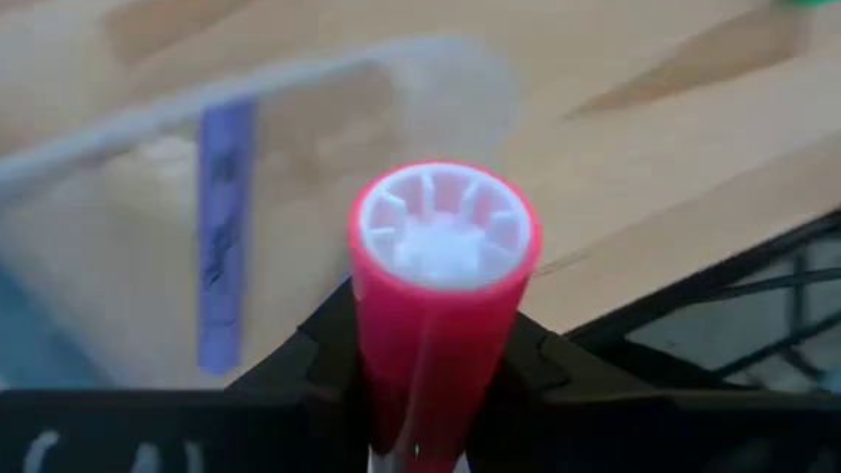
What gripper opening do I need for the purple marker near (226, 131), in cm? 2.0
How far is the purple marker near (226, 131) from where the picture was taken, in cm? 18.3
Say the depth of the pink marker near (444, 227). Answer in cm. 5.2
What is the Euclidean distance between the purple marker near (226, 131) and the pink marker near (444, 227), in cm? 14.9
